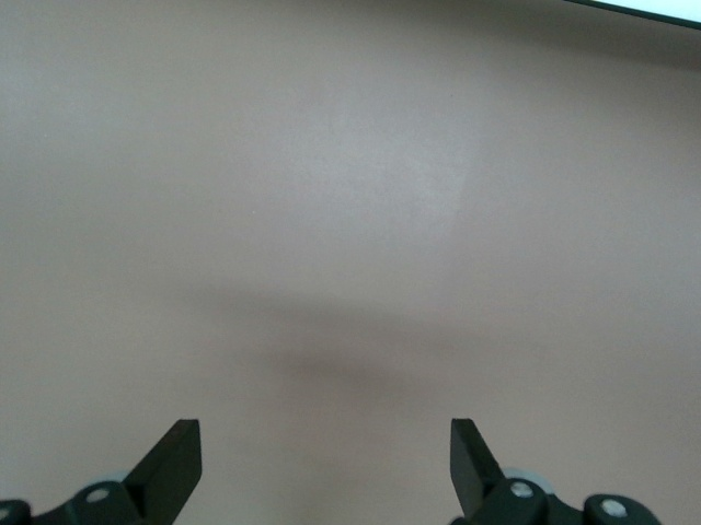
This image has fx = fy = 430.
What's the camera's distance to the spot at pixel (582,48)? 51.2 cm
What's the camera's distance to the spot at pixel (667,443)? 57.5 cm
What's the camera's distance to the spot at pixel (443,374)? 57.3 cm
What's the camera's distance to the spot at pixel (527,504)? 9.8 cm
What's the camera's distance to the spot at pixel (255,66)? 52.6 cm
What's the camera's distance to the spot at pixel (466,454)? 12.7 cm
